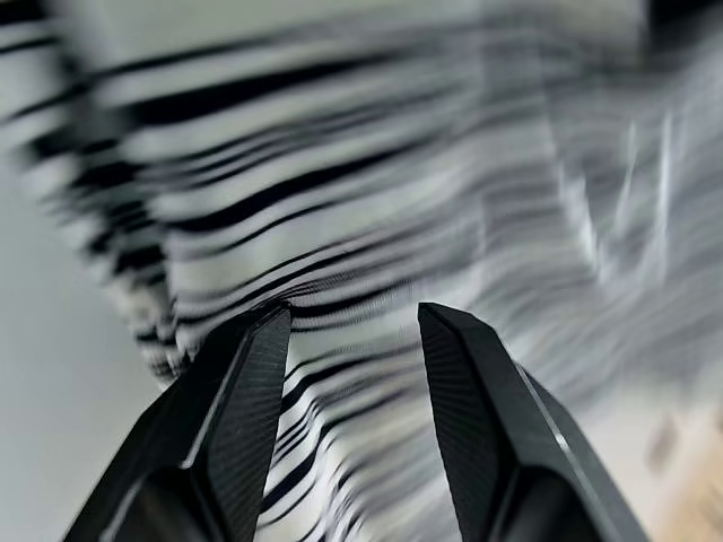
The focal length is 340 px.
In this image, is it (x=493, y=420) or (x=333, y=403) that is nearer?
(x=493, y=420)

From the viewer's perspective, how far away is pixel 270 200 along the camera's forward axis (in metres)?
0.084

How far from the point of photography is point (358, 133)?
8.7 cm

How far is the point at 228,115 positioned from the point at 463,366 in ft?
0.236

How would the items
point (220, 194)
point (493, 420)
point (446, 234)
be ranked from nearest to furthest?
1. point (493, 420)
2. point (220, 194)
3. point (446, 234)

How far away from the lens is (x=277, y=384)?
0.270 feet

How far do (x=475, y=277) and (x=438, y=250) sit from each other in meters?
0.022

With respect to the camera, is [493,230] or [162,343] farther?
[493,230]

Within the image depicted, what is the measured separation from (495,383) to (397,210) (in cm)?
5.7

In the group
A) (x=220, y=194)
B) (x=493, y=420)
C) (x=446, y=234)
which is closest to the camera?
(x=493, y=420)

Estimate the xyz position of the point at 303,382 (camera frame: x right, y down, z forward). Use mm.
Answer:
(-18, 29, 109)

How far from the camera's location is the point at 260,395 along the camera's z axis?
0.075 metres

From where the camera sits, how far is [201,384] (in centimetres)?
6.2

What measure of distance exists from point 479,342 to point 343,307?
4.6 centimetres

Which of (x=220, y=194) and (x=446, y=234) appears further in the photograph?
(x=446, y=234)

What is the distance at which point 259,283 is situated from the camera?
0.091m

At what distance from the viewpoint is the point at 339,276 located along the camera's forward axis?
10.1 centimetres

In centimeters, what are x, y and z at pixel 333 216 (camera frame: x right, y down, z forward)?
(-0.7, -2.0, 9.3)

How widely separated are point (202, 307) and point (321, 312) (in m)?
0.032

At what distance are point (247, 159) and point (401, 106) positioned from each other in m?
0.042

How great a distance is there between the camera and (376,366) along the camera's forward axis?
12.0cm

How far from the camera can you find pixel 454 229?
113 mm

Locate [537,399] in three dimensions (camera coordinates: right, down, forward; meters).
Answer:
(0.031, 0.019, 0.061)
